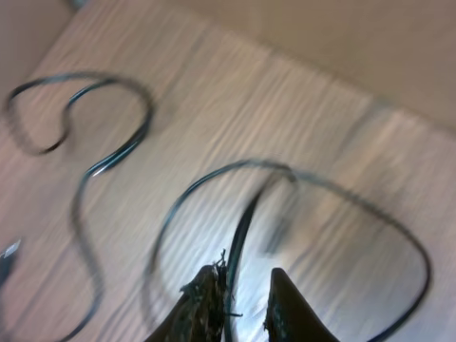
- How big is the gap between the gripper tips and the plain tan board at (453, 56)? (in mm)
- 229 mm
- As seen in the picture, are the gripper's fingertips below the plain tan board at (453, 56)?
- yes
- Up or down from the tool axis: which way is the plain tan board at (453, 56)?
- up
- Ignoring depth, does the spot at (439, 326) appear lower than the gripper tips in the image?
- yes
